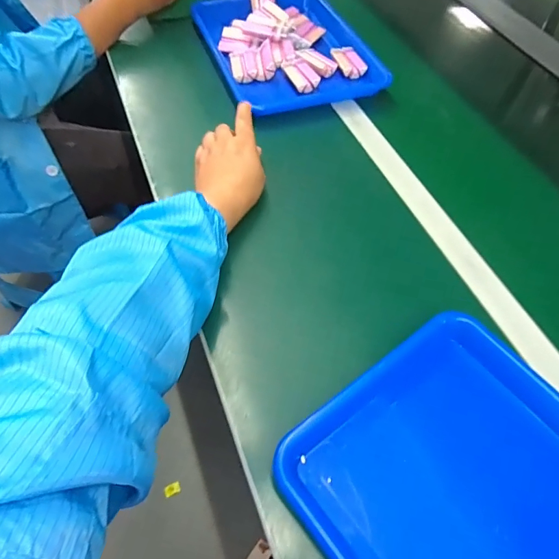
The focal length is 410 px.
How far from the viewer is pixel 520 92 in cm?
143.8

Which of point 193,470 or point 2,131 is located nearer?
point 2,131

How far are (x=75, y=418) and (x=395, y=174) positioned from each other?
485 millimetres

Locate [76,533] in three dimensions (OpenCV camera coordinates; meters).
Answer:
(-0.098, 0.123, 0.196)

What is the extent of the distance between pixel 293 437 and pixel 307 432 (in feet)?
0.051

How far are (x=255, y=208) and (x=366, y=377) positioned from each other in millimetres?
255

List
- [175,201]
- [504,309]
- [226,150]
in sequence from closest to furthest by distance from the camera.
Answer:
[175,201]
[504,309]
[226,150]

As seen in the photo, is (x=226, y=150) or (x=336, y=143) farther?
(x=336, y=143)

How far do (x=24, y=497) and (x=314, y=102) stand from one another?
0.609m

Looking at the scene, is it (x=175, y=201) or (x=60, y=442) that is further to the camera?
(x=175, y=201)

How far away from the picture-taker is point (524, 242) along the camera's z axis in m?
0.665

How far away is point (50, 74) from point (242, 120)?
36.4 centimetres

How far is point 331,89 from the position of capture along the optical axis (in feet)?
2.189

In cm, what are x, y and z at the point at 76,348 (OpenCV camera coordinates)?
(-12.3, 4.2, 24.8)

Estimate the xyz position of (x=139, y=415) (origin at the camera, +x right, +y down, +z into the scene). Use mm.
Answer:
(-93, 91, 272)

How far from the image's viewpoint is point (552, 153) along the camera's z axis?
62.18 inches

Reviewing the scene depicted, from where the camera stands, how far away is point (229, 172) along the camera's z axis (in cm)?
47.3

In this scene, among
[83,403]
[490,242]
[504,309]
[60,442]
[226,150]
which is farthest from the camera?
[490,242]

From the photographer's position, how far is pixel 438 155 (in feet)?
2.338

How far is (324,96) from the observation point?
649 millimetres

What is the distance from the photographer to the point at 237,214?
1.516 feet

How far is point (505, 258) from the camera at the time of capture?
2.250 ft

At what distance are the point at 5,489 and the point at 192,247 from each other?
0.231 m
